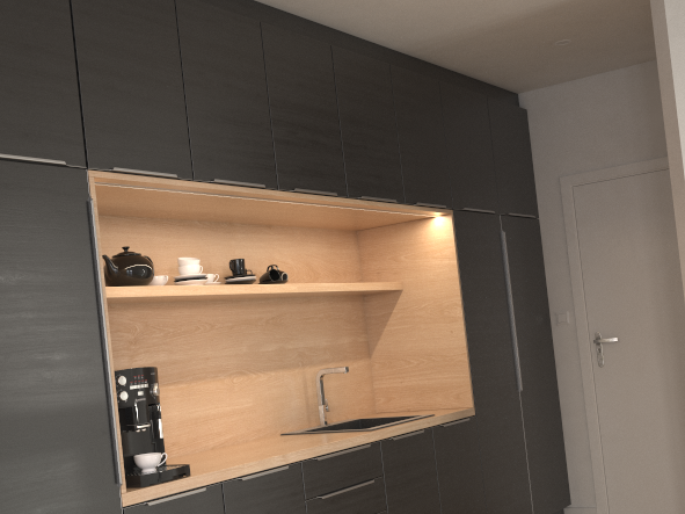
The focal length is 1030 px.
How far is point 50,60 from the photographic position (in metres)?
3.23

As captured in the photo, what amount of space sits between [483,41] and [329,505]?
2.52 metres

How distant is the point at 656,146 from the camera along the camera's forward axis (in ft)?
20.2

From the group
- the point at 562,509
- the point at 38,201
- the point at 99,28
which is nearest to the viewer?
the point at 38,201

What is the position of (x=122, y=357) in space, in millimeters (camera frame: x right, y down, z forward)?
(-895, 409, 4118)

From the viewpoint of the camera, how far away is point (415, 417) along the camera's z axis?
16.9ft

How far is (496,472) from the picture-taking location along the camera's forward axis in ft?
18.2

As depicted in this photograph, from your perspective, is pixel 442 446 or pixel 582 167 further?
pixel 582 167

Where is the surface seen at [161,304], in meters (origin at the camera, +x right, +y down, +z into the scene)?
(-0.77, 0.20, 4.37)

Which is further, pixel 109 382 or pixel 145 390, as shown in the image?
pixel 145 390

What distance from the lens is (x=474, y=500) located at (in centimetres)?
528

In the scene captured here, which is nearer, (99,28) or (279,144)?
(99,28)

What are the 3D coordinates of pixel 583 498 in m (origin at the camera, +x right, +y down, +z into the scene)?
(1.49, 1.49, 6.34)

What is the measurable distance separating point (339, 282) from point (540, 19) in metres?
1.67

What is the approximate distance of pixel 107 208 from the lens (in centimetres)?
399

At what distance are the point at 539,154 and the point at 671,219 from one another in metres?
0.91

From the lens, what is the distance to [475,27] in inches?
200

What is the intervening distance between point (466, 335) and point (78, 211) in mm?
2731

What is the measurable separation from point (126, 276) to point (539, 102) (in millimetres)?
3483

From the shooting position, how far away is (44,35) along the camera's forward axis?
3.23 meters

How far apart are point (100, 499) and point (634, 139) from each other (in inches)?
166

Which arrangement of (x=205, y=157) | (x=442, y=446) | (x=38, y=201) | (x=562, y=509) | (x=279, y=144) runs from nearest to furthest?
(x=38, y=201) < (x=205, y=157) < (x=279, y=144) < (x=442, y=446) < (x=562, y=509)

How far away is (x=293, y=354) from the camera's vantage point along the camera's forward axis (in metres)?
5.13
